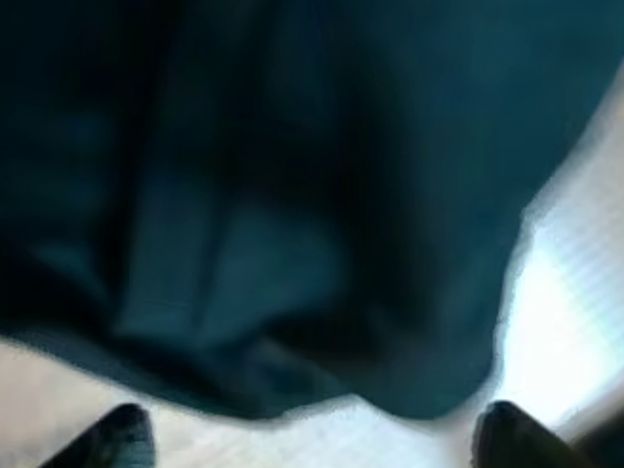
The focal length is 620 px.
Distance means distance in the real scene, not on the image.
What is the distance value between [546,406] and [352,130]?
0.130 metres

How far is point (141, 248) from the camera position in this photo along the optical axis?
0.399 feet

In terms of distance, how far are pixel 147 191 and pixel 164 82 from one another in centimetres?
2.1

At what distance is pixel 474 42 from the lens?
4.80 inches

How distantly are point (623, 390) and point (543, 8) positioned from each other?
146 mm

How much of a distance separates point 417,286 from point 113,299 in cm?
6.6

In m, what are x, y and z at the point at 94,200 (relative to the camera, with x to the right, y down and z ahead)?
(-0.041, -0.006, 0.118)

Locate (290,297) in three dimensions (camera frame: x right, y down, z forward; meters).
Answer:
(-0.005, 0.014, 0.136)

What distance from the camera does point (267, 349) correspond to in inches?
5.61

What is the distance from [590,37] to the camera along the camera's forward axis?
132 mm

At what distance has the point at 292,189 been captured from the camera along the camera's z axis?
0.126 m

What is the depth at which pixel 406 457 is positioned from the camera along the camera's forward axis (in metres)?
0.193

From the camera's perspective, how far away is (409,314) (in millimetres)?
144

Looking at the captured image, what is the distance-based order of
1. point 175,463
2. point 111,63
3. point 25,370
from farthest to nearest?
1. point 175,463
2. point 25,370
3. point 111,63

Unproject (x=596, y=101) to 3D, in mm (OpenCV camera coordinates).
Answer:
(66, -31, 142)

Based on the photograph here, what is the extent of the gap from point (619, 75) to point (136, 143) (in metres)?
0.109

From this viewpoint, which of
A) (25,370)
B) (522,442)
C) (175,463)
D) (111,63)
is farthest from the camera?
(175,463)

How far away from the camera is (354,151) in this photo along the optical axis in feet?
0.413

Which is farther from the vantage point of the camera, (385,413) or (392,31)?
(385,413)

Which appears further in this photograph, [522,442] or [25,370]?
[25,370]

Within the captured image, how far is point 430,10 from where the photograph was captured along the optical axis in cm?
11.7

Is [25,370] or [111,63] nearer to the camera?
[111,63]

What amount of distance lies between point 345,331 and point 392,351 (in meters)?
0.014
